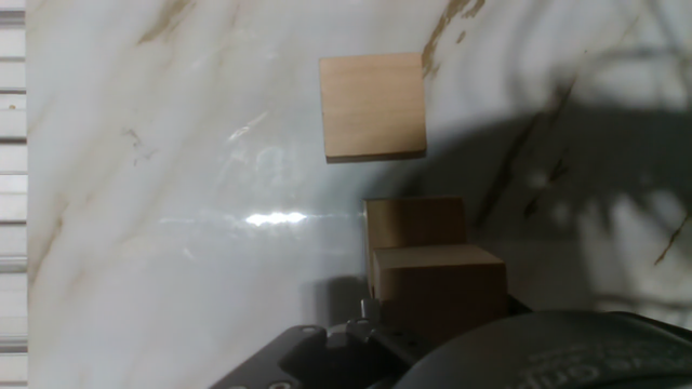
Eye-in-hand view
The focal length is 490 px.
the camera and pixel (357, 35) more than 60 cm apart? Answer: No
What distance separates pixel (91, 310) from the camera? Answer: About 27.7 cm
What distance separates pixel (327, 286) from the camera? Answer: About 28.3 cm
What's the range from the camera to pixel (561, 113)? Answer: About 29.0 cm
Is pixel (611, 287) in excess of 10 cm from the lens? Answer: Yes
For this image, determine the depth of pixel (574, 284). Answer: About 29.0 cm
